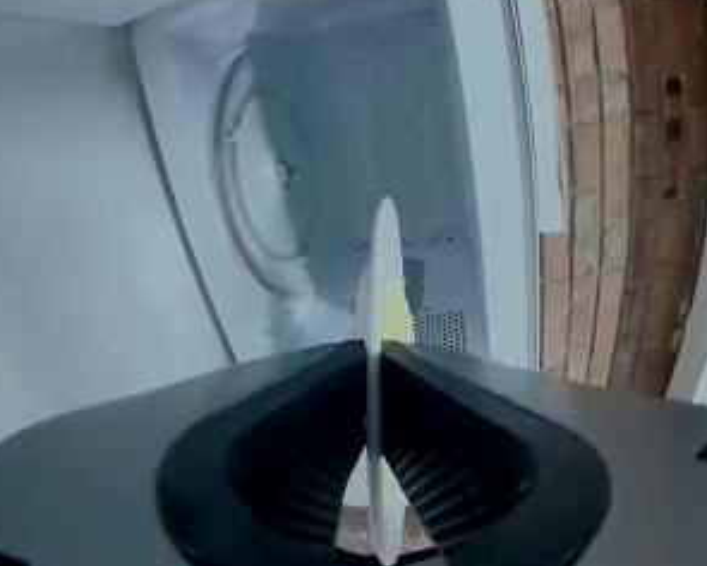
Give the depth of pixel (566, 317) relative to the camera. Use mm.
It's 721 mm away.
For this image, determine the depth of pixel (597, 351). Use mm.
760 mm or so.
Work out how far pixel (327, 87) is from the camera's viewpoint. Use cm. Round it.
41 cm or so.
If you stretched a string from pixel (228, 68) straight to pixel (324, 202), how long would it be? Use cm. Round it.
I'd say 25 cm.
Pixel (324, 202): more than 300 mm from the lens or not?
yes
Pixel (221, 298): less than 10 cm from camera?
no
